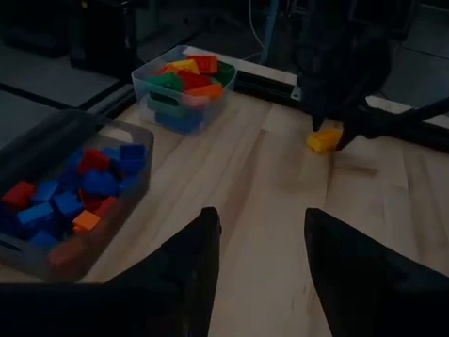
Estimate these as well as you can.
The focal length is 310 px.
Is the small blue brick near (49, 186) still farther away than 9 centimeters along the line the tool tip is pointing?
Yes.
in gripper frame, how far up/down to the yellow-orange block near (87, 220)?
4.2 inches down.
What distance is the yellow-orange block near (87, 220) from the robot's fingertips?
11.1 inches.
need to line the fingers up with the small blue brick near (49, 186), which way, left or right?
Left.
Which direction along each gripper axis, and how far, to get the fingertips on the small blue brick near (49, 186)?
9.3 inches left / 3.3 inches down / 9.3 inches forward.
